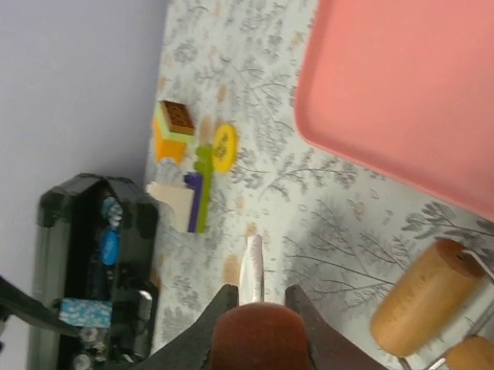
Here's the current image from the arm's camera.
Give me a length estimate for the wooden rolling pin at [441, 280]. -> 0.062 m
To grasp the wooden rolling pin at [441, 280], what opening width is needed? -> 0.029 m
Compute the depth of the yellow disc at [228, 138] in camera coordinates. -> 0.456 m
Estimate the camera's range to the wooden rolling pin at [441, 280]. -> 0.197 m
